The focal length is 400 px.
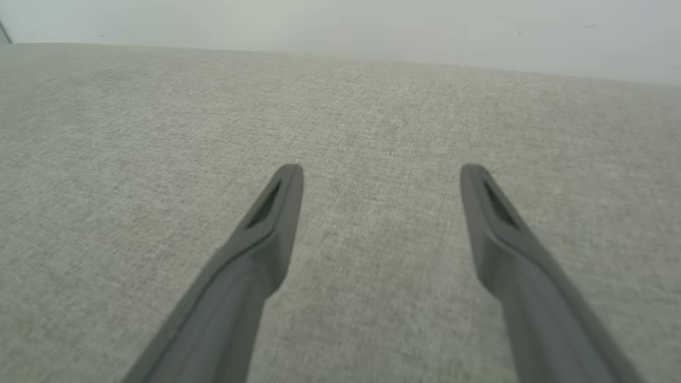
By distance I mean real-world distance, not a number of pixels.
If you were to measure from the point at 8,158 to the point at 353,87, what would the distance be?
0.19 meters

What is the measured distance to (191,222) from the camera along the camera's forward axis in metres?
0.15

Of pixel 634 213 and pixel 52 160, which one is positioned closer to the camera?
pixel 634 213

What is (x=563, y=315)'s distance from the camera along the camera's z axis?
0.07 m

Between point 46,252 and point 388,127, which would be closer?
point 46,252

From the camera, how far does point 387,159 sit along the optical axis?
0.569 feet

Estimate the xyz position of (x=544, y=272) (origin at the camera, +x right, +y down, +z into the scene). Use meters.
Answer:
(0.039, 0.016, 0.073)

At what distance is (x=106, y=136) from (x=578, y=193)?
0.757 feet

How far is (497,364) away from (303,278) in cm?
6.1

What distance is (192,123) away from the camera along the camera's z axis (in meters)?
0.22

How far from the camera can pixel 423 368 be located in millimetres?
102

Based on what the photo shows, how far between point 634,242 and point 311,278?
0.353 ft

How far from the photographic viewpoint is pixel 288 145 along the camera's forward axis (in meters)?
0.19

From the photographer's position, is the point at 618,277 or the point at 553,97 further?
the point at 553,97

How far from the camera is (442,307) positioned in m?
0.12

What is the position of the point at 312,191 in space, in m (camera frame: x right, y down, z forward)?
(-0.011, 0.000, 0.162)

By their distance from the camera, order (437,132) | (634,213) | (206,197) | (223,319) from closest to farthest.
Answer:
(223,319) → (634,213) → (206,197) → (437,132)

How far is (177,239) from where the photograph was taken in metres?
0.15

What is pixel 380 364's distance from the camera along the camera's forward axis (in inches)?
4.12

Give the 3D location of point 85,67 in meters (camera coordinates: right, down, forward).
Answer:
(-0.210, -0.102, 0.330)

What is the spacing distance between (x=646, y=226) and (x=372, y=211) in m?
0.10

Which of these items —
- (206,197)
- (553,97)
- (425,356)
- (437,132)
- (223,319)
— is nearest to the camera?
(223,319)

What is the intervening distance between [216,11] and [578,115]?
0.52 m
